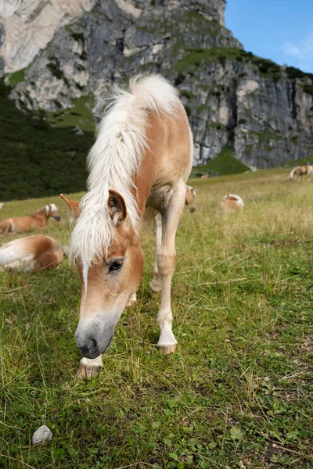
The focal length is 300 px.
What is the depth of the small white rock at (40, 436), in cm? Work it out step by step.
Edge pixels: (32, 435), (52, 435)
Real span ~ 14.1 cm
Apparent span = 52 - 32 = 20 px
Depth = focal length * real span / apparent span = 300 * 14.1 / 20 = 211.5 cm
